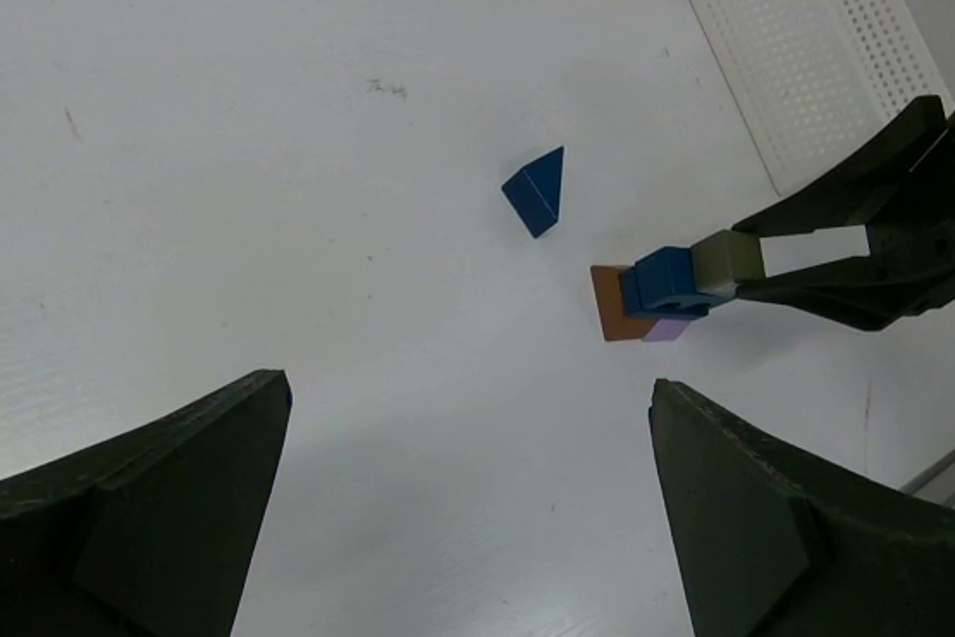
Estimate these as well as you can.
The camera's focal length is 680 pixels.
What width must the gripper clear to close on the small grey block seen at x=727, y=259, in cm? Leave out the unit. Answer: 3.8
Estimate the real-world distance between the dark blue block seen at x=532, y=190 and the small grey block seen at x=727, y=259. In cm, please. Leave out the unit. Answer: 12.3
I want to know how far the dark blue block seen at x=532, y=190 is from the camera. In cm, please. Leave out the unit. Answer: 41.8
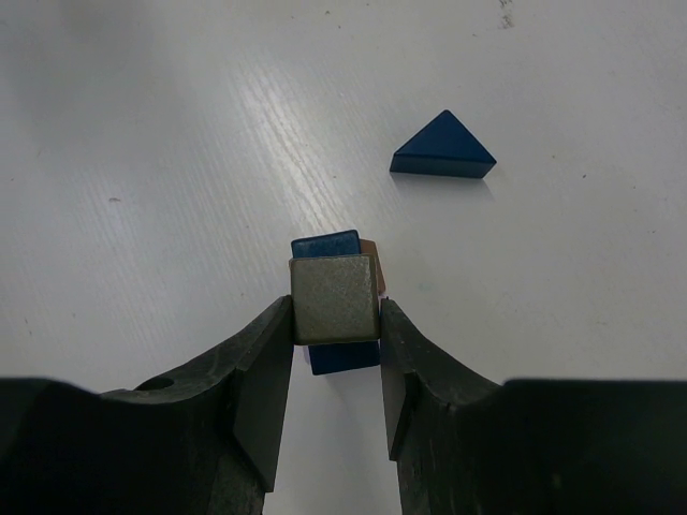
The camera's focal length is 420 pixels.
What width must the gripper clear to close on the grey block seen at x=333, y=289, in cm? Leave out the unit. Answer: 2.8
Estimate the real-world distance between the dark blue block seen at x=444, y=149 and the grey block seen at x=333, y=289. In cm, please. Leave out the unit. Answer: 12.6
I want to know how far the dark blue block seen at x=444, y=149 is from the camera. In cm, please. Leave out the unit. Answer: 22.9
